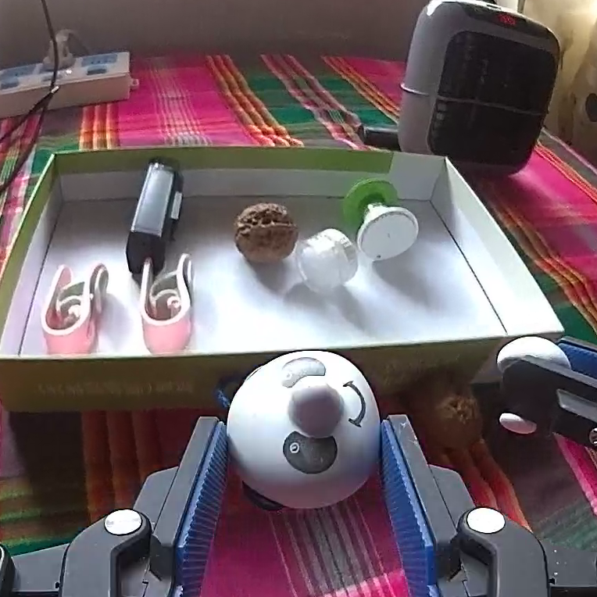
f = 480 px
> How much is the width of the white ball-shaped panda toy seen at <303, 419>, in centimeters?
It measures about 3.8 centimeters.
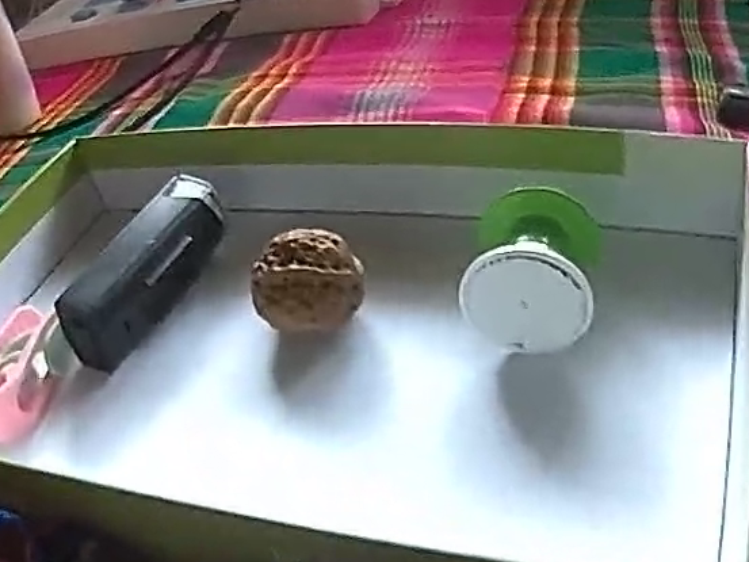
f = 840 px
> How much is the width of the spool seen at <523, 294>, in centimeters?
It measures about 2.8 centimeters.
